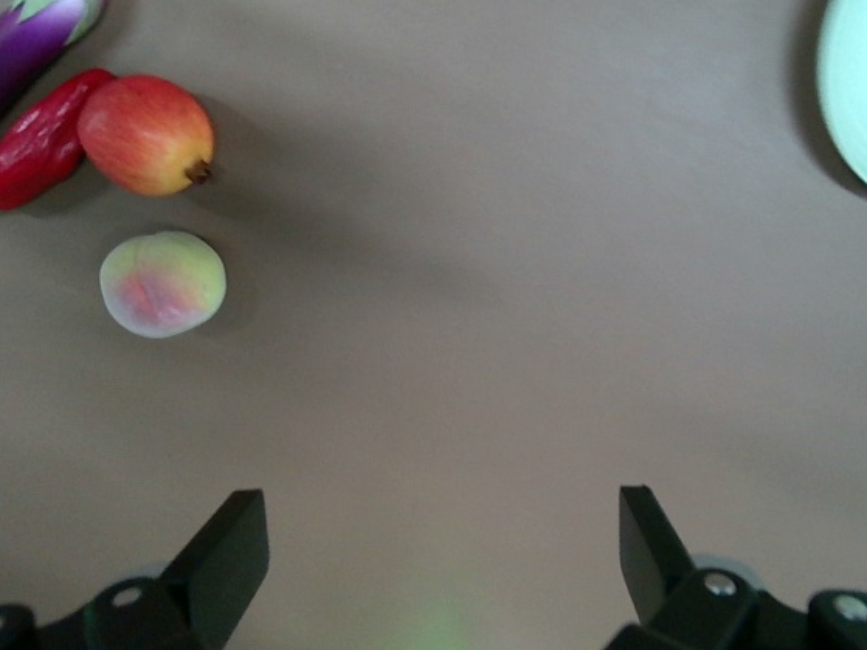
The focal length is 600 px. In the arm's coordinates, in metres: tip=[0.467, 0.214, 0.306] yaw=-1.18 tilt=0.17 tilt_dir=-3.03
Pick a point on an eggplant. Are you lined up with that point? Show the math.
Eggplant: pixel (61, 5)
Where the gripper would land: (483, 249)
Gap right in the picture ≈ -0.275 m
Gap up in the picture ≈ 0.171 m
Picture right, in the arm's axes = (cos(yaw), sin(yaw)) = (cos(-1.18), sin(-1.18)) = (0.381, -0.925)
Picture up, in the arm's axes = (-sin(yaw), cos(yaw)) = (0.925, 0.381)
Move = gap right × picture right + gap up × picture up = -0.275 × (0.381, -0.925) + 0.171 × (0.925, 0.381) = (0.053, 0.320) m
New position = tip + move = (0.467, 0.214) + (0.053, 0.320) = (0.520, 0.534) m
Length of the move = √(0.053² + 0.320²) = 0.324 m
Lined up (within 0.02 m)? 0.324 ≥ 0.02, so no
